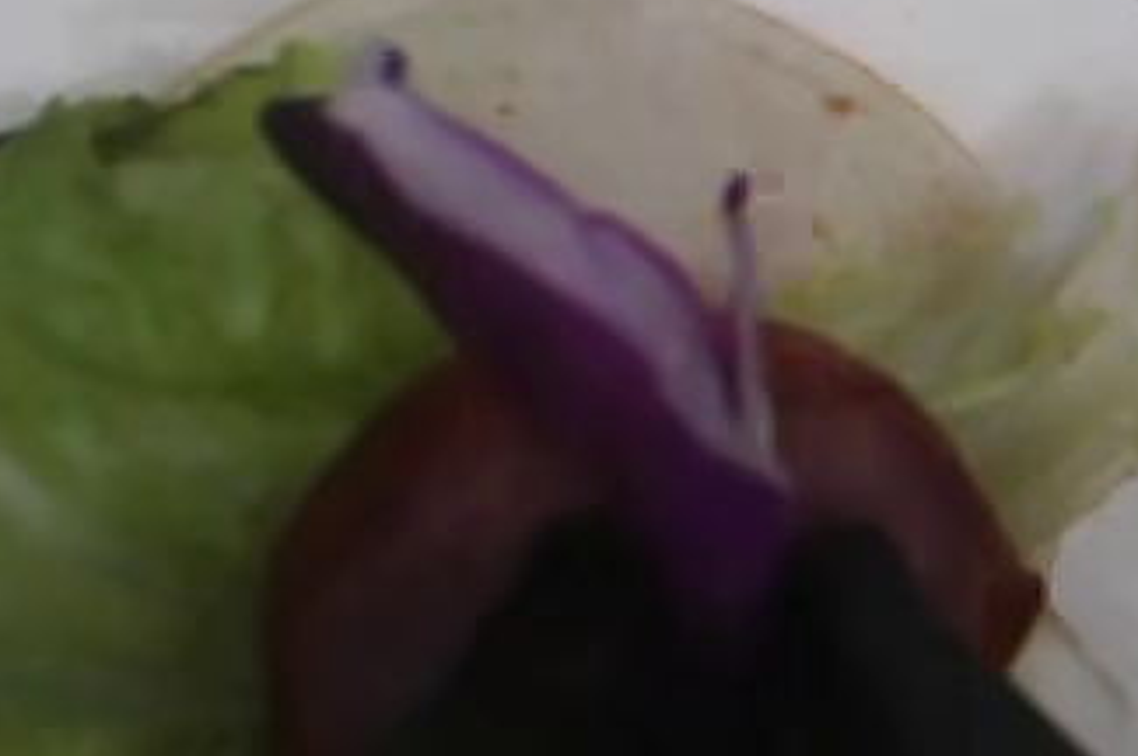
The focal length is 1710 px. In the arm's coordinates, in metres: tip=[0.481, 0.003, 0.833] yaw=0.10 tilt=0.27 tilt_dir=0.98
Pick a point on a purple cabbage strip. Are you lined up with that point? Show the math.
Purple cabbage strip: pixel (579, 302)
Spot straight below the gripper: (719, 651)
Error right in the picture ≈ -0.010 m
Error up in the picture ≈ 0.027 m
Picture right, in the arm's axes = (cos(yaw), sin(yaw)) = (cos(0.10), sin(0.10)) = (0.995, 0.100)
Picture up, in the arm's axes = (-sin(yaw), cos(yaw)) = (-0.100, 0.995)
Move = error right × picture right + error up × picture up = -0.010 × (0.995, 0.100) + 0.027 × (-0.100, 0.995) = (-0.013, 0.026) m
Goal = tip + move = (0.481, 0.003) + (-0.013, 0.026) = (0.468, 0.029) m
Distance to move = √((-0.013)² + 0.026²) = 0.029 m
Lined up (within 0.02 m)? 0.029 ≥ 0.02, so no
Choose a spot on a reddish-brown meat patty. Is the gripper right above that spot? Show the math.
Reddish-brown meat patty: pixel (400, 547)
Spot straight below the gripper: (719, 651)
Error right in the picture ≈ -0.022 m
Error up in the picture ≈ 0.008 m
Picture right, in the arm's axes = (cos(yaw), sin(yaw)) = (cos(0.10), sin(0.10)) = (0.995, 0.100)
Picture up, in the arm's axes = (-sin(yaw), cos(yaw)) = (-0.100, 0.995)
Move = error right × picture right + error up × picture up = -0.022 × (0.995, 0.100) + 0.008 × (-0.100, 0.995) = (-0.023, 0.006) m
Goal = tip + move = (0.481, 0.003) + (-0.023, 0.006) = (0.458, 0.009) m
Distance to move = √((-0.023)² + 0.006²) = 0.024 m
Lined up (within 0.02 m)? 0.024 ≥ 0.02, so no
